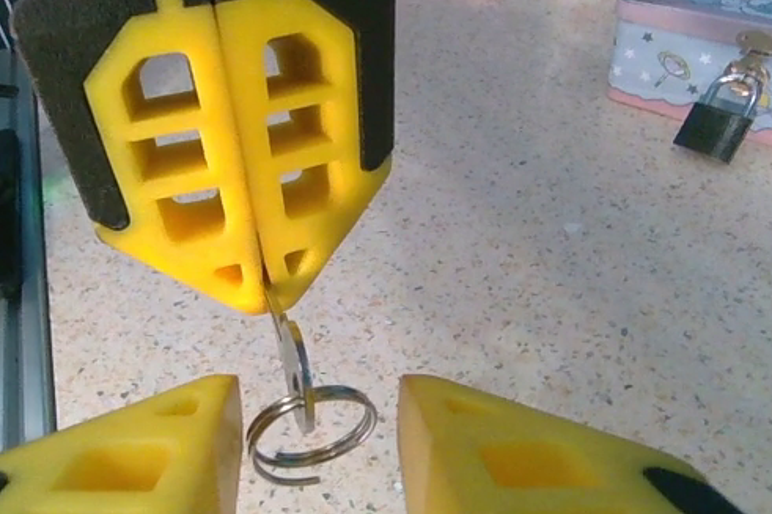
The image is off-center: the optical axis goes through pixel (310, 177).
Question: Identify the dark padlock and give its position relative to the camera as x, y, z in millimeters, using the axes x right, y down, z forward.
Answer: [238, -29, 359]

